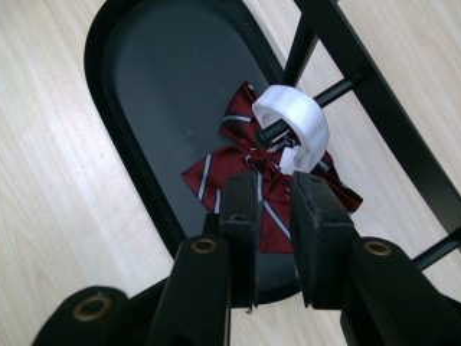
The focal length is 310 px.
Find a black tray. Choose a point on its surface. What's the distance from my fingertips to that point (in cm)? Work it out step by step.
Where the fingertips would meet: pixel (266, 191), depth ≈ 11.2 cm
Black tray: pixel (175, 52), depth ≈ 29.3 cm
Ahead = object depth − fingertip depth = 29.3 − 11.2 = 18.1 cm
Right of the fingertips ≈ -7.1 cm
Down from the fingertips ≈ -11.9 cm
Straight-line distance = √(ahead² + right² + down²) = √(18.1² + (-7.1)² + (-11.9)²) = 22.8 cm
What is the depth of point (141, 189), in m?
0.289
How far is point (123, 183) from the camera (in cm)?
29.2
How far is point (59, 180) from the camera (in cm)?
29.3
